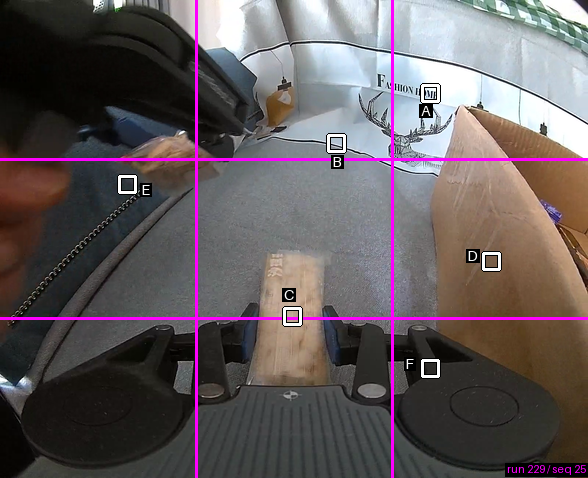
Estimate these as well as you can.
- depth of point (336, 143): 401 millimeters.
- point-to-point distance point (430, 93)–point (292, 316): 527 millimeters.
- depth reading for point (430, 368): 62 millimeters.
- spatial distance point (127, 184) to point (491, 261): 309 millimeters.
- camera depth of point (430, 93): 428 millimeters.
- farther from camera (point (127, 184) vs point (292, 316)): Point (127, 184).
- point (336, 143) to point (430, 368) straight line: 390 millimeters.
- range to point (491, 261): 122 millimeters.
